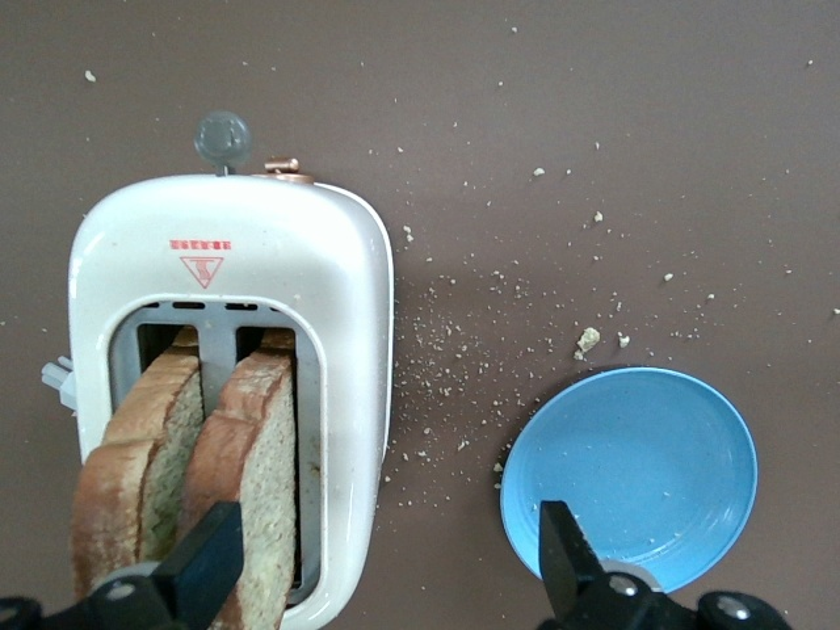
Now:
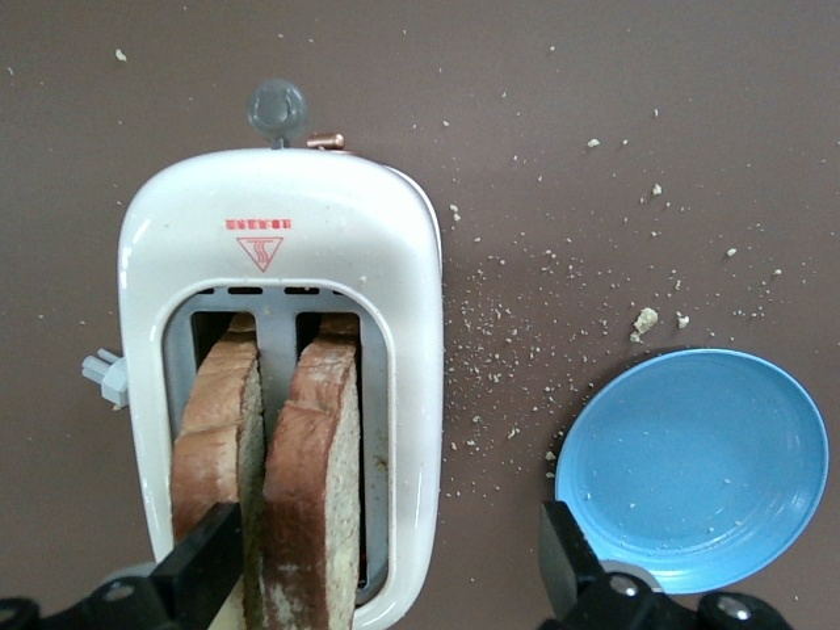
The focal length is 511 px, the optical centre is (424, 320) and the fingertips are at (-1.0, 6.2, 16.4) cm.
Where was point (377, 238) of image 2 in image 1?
[310, 260]
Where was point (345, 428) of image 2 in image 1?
[272, 437]
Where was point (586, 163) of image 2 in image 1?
[532, 190]
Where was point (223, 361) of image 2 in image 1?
[160, 375]
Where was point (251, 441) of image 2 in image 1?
[180, 453]
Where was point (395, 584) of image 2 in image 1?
[328, 585]
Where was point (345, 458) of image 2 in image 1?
[270, 465]
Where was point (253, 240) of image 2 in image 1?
[196, 259]
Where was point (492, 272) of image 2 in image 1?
[443, 290]
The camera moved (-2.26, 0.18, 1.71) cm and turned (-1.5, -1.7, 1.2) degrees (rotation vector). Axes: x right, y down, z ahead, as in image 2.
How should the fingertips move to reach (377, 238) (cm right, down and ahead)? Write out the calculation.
Same point in image 1: (310, 260)
Lens distortion: small
With the camera's turn undone = (310, 260) rotated by (1.5, 1.7, -1.2) degrees = (324, 249)
Parallax in x = 324 - 377 = -53 px
Pixels from centre = 324 - 424 = -100 px
Depth = (focal length × move right - pixels from centre × move ahead) / parallax = (511 × (-2.26) - (-100) × 1.71) / (-53) = (-1154.86 - (-171)) / (-53) = -983.86 / (-53) = 18.6 cm
Right of the camera = (x - centre x) × depth / focal length = (377 - 424) × 18.6 / 511 = -1.7 cm
Down from the camera = (y - centre y) × depth / focal length = (238 - 320) × 18.6 / 511 = -3.0 cm
From the fingertips = (right, down, depth) - fingertips = (-1.7, -3.0, 18.6) - (-1.0, 6.2, 16.4) = (-0.7, -9.2, 2.2) cm
Between the fingers? no
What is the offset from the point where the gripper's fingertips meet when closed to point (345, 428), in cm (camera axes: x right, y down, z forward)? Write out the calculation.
Same point in image 1: (272, 437)
Lens distortion: small
With the camera's turn undone = (272, 437) rotated by (1.5, 1.7, -1.2) degrees = (291, 425)
Parallax in x = 291 - 345 = -54 px
Pixels from centre = 291 - 424 = -133 px
Depth = (focal length × move right - pixels from centre × move ahead) / parallax = (511 × (-2.26) - (-133) × 1.71) / (-54) = (-1154.86 - (-227.43)) / (-54) = -927.43 / (-54) = 17.2 cm
Right of the camera = (x - centre x) × depth / focal length = (345 - 424) × 17.2 / 511 = -2.7 cm
Down from the camera = (y - centre y) × depth / focal length = (428 - 320) × 17.2 / 511 = 3.6 cm
From the fingertips = (right, down, depth) - fingertips = (-2.7, 3.6, 17.2) - (-1.0, 6.2, 16.4) = (-1.7, -2.6, 0.8) cm
Between the fingers? no
